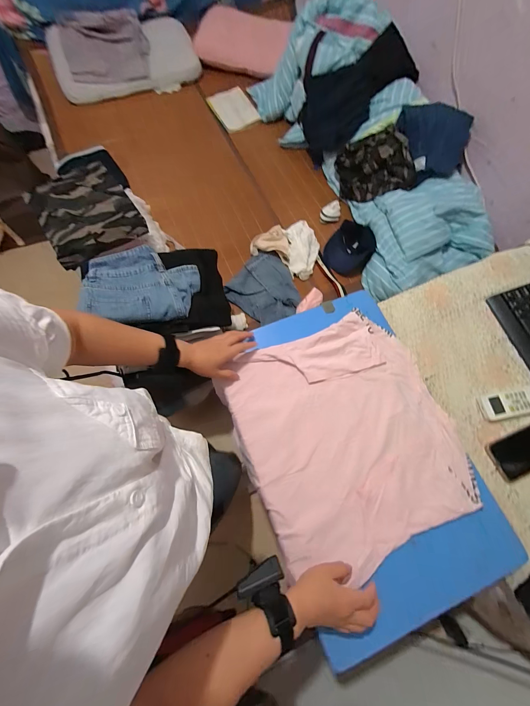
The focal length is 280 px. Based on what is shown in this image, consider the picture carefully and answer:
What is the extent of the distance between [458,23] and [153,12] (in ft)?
5.183

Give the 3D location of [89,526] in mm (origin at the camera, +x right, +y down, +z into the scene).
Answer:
(-114, 113, 181)

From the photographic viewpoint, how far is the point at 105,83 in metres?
1.432

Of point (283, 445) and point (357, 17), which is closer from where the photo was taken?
point (283, 445)

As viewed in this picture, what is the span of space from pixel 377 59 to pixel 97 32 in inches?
53.80

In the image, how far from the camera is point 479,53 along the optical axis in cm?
104.2

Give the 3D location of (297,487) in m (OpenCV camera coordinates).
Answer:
(0.062, 0.251, 0.519)

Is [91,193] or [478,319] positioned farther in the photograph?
[91,193]

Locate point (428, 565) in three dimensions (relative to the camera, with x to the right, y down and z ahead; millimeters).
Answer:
(308, 400, 520)

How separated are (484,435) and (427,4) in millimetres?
1596

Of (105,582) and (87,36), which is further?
(87,36)

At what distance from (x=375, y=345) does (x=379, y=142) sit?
0.944 meters

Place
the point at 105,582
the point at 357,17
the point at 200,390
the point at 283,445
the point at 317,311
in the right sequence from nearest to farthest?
the point at 105,582, the point at 283,445, the point at 317,311, the point at 200,390, the point at 357,17

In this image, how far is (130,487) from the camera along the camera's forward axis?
212 mm

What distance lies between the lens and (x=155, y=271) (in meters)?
0.674

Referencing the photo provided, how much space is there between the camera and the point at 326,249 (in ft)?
3.651

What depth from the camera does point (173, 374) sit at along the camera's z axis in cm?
92.1

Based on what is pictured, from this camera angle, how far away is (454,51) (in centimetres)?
109.3

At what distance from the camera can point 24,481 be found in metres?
0.164

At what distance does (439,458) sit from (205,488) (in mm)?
453

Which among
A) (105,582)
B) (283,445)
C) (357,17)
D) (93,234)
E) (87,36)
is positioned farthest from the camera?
(87,36)

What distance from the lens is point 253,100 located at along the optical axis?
4.774 feet

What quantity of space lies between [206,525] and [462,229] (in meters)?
1.243
